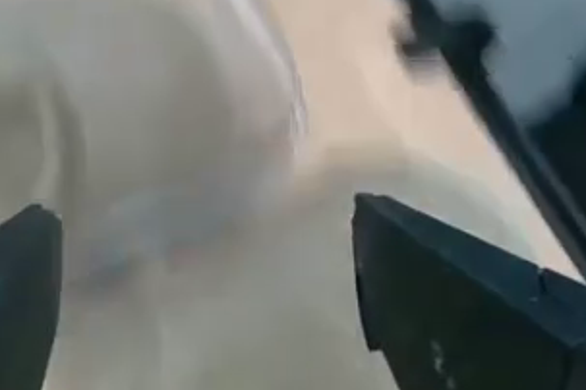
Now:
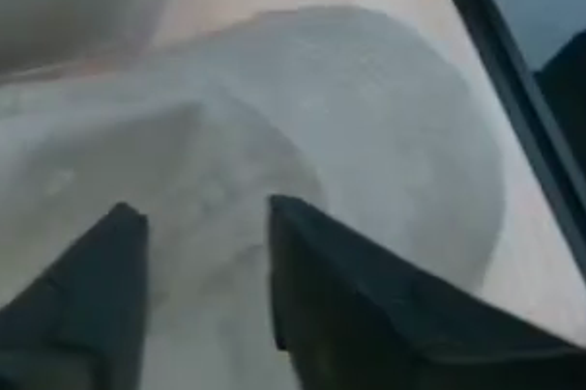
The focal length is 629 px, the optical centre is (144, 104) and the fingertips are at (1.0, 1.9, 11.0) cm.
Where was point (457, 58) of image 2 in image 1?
[493, 183]
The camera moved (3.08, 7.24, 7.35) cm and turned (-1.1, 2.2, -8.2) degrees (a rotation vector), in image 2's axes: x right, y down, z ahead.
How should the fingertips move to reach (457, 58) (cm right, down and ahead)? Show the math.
Match in image 1: (493, 183)
Lens distortion: small
Without the rotation = (493, 183) rotated by (1.1, -2.2, 8.2) degrees = (448, 215)
Parallax in y = 215 - 58 = 157 px
Pixels from centre = 215 - 104 = 111 px
Depth = (focal length × move down - pixels from centre × move ahead) / parallax = (629 × 7.24 - 111 × 7.35) / 157 = (4553.96 - 815.85) / 157 = 3738.11 / 157 = 23.8 cm
Right of the camera ≈ 12.0 cm
Down from the camera ≈ -1.8 cm
Offset = (right, down, depth) - fingertips = (12.0, -1.8, 23.8) - (1.0, 1.9, 11.0) = (11.0, -3.7, 12.8) cm
Between the fingers? no
